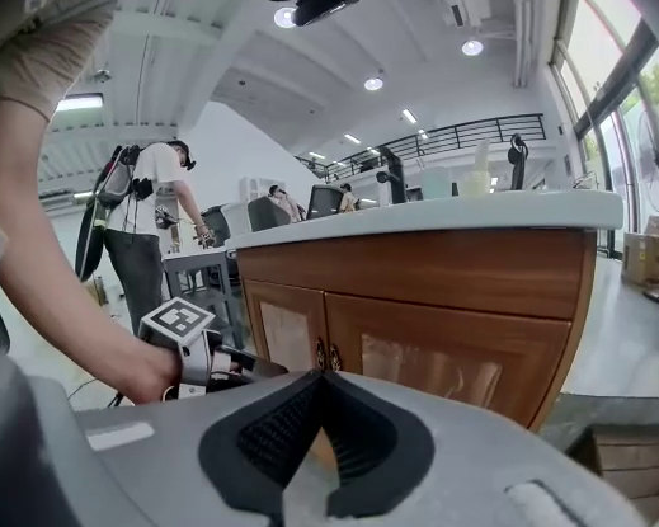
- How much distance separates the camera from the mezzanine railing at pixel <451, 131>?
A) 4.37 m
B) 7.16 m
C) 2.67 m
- A
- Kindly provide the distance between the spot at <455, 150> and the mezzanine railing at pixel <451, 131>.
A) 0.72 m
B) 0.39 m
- A
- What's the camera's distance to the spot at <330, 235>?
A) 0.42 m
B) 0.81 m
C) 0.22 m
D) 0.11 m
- C
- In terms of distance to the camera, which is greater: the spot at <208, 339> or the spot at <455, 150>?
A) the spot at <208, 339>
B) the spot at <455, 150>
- B
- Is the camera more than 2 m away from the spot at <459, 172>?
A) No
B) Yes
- B
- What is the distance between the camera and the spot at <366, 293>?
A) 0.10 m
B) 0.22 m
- B
